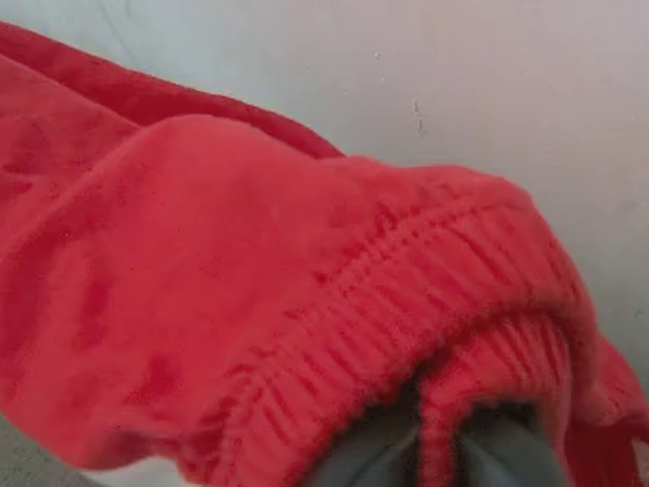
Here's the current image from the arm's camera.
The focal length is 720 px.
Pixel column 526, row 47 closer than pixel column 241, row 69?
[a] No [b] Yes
b

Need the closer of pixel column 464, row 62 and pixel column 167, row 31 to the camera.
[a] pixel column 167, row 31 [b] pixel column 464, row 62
b

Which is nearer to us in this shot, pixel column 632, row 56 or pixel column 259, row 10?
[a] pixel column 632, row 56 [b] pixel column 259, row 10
a

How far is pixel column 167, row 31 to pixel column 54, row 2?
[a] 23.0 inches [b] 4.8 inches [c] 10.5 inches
b

